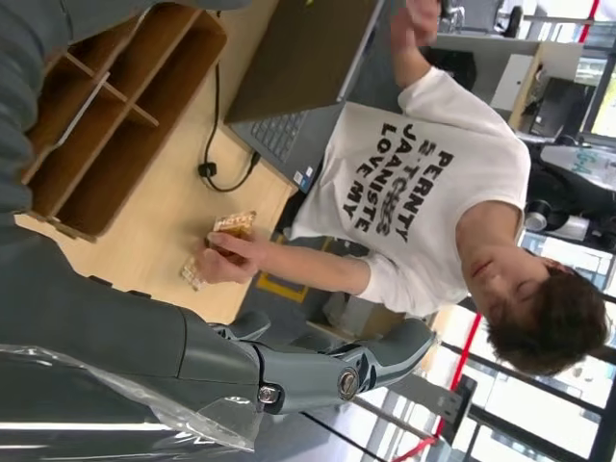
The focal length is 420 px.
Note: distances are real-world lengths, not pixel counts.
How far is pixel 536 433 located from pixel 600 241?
347.0 centimetres

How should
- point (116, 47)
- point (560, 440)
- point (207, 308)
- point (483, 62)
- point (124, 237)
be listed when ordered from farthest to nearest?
point (560, 440) → point (483, 62) → point (207, 308) → point (124, 237) → point (116, 47)

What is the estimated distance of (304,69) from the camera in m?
0.409

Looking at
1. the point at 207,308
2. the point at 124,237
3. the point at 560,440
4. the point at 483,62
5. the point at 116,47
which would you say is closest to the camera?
the point at 116,47

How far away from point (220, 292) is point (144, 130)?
365 millimetres

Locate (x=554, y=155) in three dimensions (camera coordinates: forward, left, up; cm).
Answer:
(183.2, -109.2, 33.4)

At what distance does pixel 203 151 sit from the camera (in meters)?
0.539

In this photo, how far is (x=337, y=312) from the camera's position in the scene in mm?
3120

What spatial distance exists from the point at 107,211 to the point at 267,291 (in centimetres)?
205.0

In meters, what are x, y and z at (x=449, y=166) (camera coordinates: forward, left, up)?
(0.839, -0.284, 0.129)

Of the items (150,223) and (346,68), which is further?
(150,223)

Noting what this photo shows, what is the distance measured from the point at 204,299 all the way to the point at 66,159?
359mm

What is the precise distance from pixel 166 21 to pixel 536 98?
327.7 cm

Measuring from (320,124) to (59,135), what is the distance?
518 mm

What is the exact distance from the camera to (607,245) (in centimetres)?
166.8

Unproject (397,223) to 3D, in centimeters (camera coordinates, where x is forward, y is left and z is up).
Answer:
(87.5, -18.9, 1.5)

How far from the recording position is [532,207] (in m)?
1.709

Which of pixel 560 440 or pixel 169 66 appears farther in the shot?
pixel 560 440

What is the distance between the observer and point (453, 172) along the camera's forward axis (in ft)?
2.731

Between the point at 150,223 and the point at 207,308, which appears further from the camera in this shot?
the point at 207,308

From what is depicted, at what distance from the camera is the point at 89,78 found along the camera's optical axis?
0.938 feet

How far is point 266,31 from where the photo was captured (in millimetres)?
552

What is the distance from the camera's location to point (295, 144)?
27.15 inches
